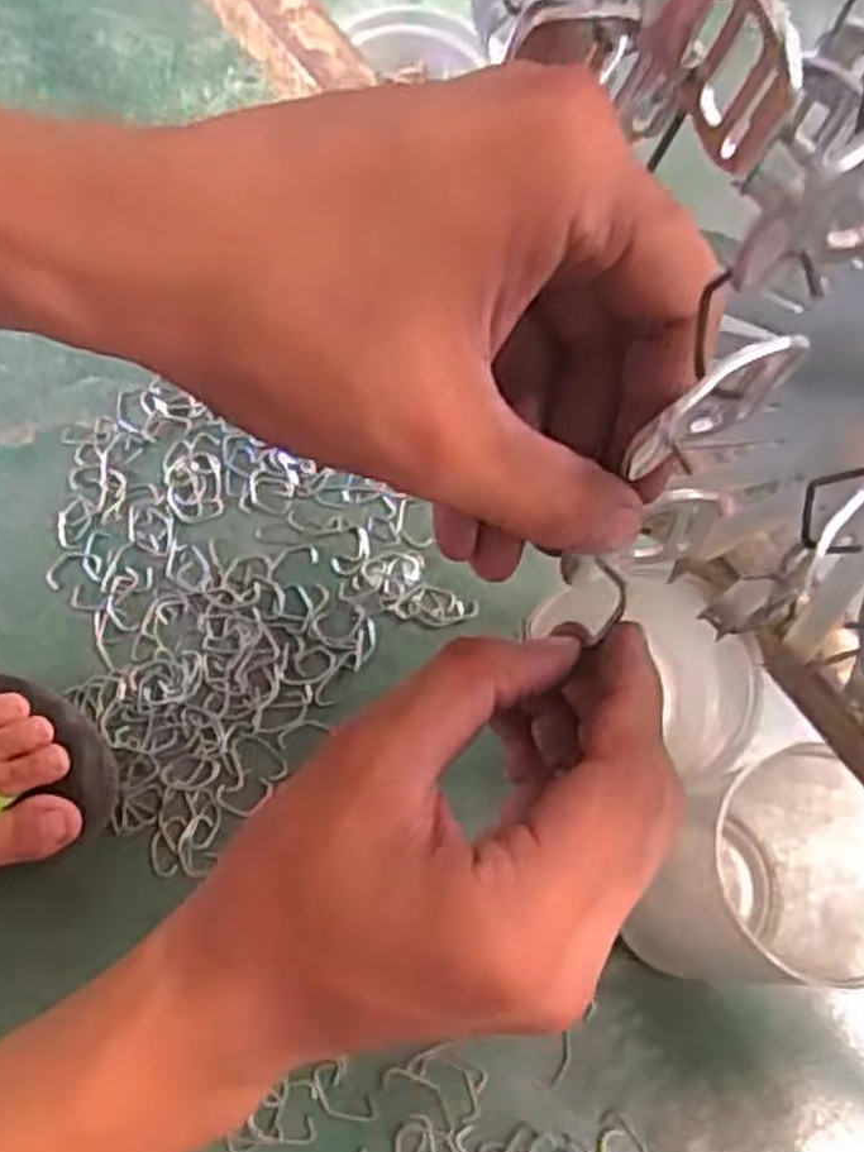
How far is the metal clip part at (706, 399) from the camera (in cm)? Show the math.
Edges: (634, 483), (792, 334)
Actual size ≈ 4.5 cm
Size in the image = √((792 - 634)² + (483 - 334)²) = 217 px
Focal length ≈ 990 px
Distance from the camera = focal length × actual size / size in the image = 990 × 4.5 / 217 = 20.5 cm
